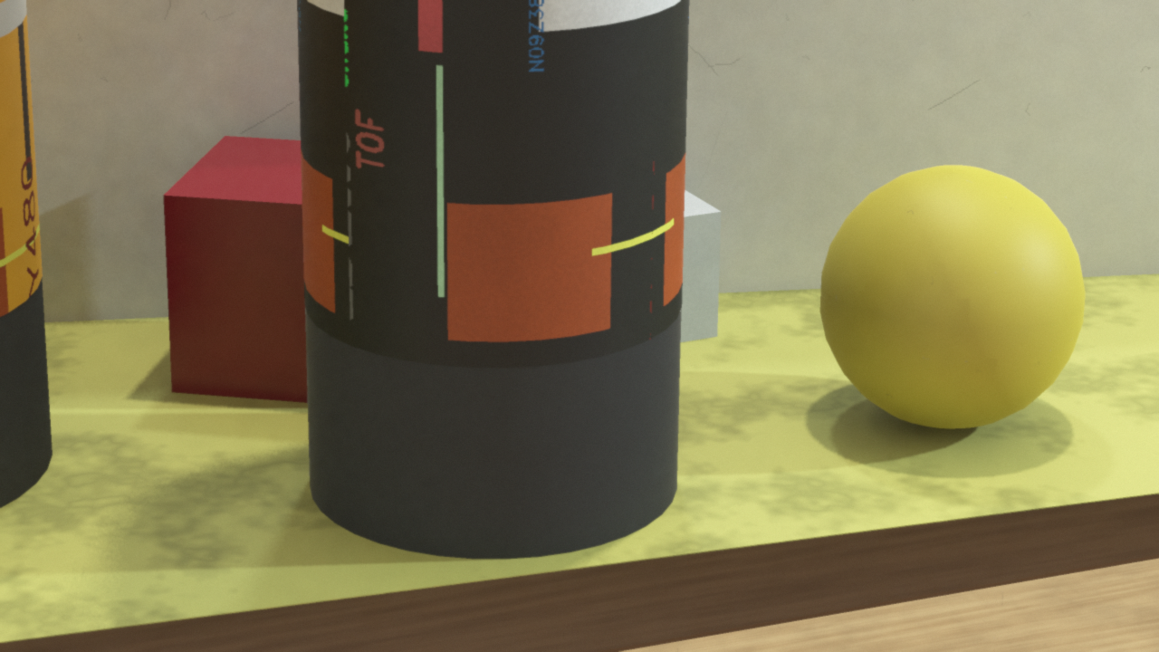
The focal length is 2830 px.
How far is the point at (186, 593) from the ball at pixel (952, 297)? [centimetres] Reply in plain English.

The straight-line distance between the point at (186, 593) and the ball at pixel (952, 297) is 16.8 centimeters.

Need depth of the point at (1050, 189) from the camera. [centimetres] Reply in plain English.

The point at (1050, 189) sits 70.0 centimeters from the camera.

How long would a straight line from the point at (253, 374) to the point at (1050, 189) be? [centimetres] Reply in plain English.

A straight line from the point at (253, 374) to the point at (1050, 189) would be 20.8 centimeters long.

